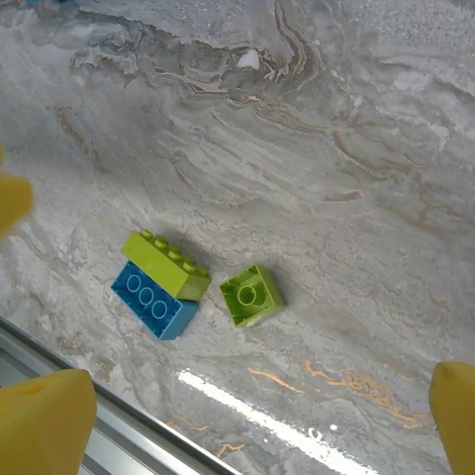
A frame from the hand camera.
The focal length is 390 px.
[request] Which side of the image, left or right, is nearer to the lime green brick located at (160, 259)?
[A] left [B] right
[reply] A
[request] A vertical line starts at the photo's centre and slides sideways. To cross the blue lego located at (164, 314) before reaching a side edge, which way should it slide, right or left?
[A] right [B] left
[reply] B
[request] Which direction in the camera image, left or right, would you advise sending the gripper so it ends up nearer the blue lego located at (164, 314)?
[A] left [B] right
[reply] A
